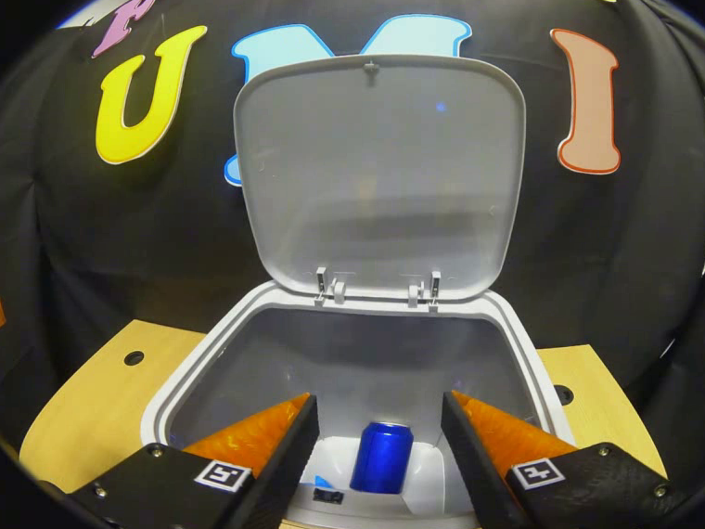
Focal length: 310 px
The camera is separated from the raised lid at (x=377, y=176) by 0.179 meters.
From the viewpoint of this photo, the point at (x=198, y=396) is 0.152 meters away.
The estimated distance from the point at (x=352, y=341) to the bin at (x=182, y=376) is 0.143 meters.
